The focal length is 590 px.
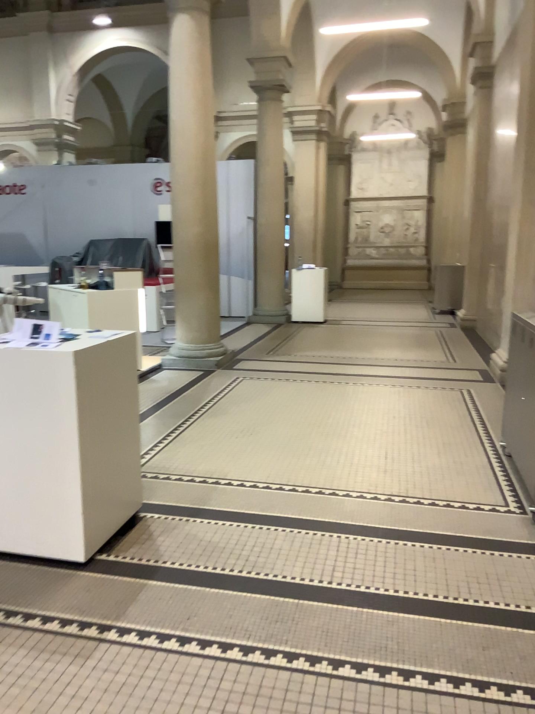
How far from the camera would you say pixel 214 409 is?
16.4 feet

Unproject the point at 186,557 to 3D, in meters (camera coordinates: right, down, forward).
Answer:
(-0.37, 0.96, 2.73)

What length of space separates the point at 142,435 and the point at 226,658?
2.46 m

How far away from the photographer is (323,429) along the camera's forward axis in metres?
4.57

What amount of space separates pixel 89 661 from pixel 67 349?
4.01 feet

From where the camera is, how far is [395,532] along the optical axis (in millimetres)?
2990

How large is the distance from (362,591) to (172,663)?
84cm

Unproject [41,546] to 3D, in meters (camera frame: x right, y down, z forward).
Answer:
(-1.05, 0.92, 2.76)

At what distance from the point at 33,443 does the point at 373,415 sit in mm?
2947

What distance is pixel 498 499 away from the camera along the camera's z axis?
335 cm

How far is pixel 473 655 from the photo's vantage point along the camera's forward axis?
2.09 metres

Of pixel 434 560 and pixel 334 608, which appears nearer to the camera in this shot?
pixel 334 608

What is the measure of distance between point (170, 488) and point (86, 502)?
904mm

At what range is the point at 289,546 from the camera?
2.85m

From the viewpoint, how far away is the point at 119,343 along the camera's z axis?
2.82 meters

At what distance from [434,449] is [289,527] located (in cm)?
154

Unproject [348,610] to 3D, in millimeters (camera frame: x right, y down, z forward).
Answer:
(325, 1035, 2346)

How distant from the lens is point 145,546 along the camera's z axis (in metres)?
2.82

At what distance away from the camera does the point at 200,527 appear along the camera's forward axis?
3.03 m
